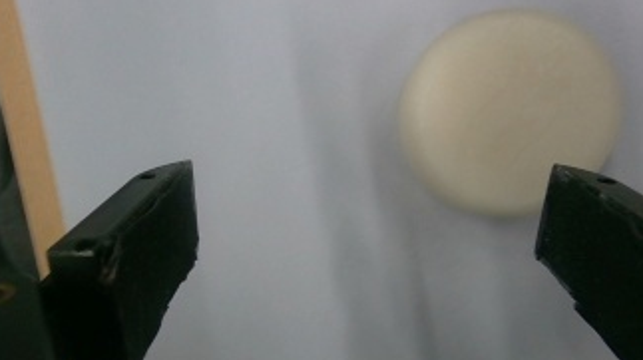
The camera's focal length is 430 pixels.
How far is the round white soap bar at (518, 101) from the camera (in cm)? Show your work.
Physical span: about 6.3 cm
Edges: (417, 170), (599, 48)
Span in the image = sqrt((599 - 417)^2 + (170 - 48)^2) = 219 px
Depth = focal length * physical span / span in the image = 430 * 6.3 / 219 = 12.4 cm
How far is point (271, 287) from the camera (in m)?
0.176
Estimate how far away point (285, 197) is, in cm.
17.3
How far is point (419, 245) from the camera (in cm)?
16.9
